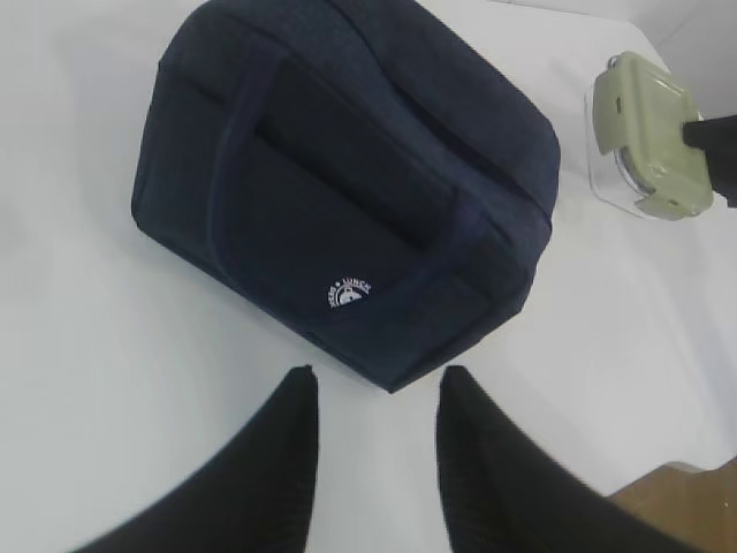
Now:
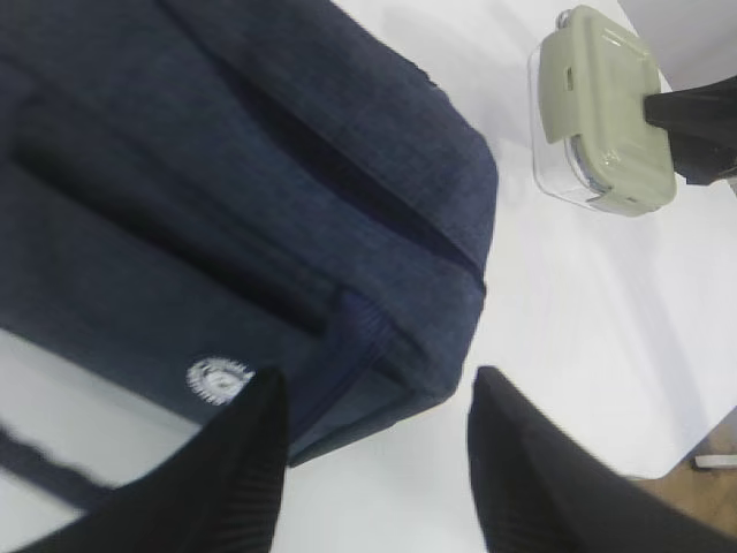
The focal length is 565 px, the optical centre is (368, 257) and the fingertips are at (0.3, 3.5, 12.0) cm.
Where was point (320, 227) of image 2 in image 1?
[440, 159]
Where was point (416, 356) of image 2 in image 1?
[505, 243]
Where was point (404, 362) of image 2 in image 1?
[495, 250]
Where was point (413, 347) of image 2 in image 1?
[503, 236]
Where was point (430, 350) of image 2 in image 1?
[514, 240]
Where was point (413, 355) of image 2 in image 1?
[503, 242]
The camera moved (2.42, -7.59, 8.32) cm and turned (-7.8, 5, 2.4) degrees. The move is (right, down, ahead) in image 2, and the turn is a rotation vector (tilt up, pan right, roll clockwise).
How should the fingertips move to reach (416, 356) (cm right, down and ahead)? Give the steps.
In image 1: (505, 243)
Lens distortion: small
With the camera's turn undone = (505, 243) rotated by (7.8, -5, -2.4) degrees = (453, 161)
Disparity in y = 161 − 356 = -195 px
Pixels from centre = 161 − 257 = -96 px
Depth = (focal length × move down − pixels from centre × move ahead) ÷ disparity = (565 × (-7.59) − (-96) × 8.32) ÷ (-195) = (-4288.35 − (-798.72)) ÷ (-195) = -3489.63 ÷ (-195) = 17.9 cm
Right of the camera = (x − centre x) × depth ÷ focal length = (416 − 368) × 17.9 ÷ 565 = 1.5 cm
Down from the camera = (y − centre y) × depth ÷ focal length = (356 − 257) × 17.9 ÷ 565 = 3.1 cm
From the fingertips = (right, down, depth) − fingertips = (1.5, 3.1, 17.9) − (0.3, 3.5, 12.0) = (1.2, -0.4, 5.9) cm
Is that point where the fingertips would close? no
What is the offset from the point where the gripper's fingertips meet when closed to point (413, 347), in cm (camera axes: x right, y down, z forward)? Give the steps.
In image 1: (503, 236)
Lens distortion: small
With the camera's turn undone = (503, 236) rotated by (7.8, -5, -2.4) degrees = (451, 154)
Disparity in y = 154 − 347 = -193 px
Pixels from centre = 154 − 257 = -103 px
Depth = (focal length × move down − pixels from centre × move ahead) ÷ disparity = (565 × (-7.59) − (-103) × 8.32) ÷ (-193) = (-4288.35 − (-856.96)) ÷ (-193) = -3431.39 ÷ (-193) = 17.8 cm
Right of the camera = (x − centre x) × depth ÷ focal length = (413 − 368) × 17.8 ÷ 565 = 1.4 cm
Down from the camera = (y − centre y) × depth ÷ focal length = (347 − 257) × 17.8 ÷ 565 = 2.8 cm
From the fingertips = (right, down, depth) − fingertips = (1.4, 2.8, 17.8) − (0.3, 3.5, 12.0) = (1.1, -0.7, 5.8) cm
Is that point where the fingertips would close? no
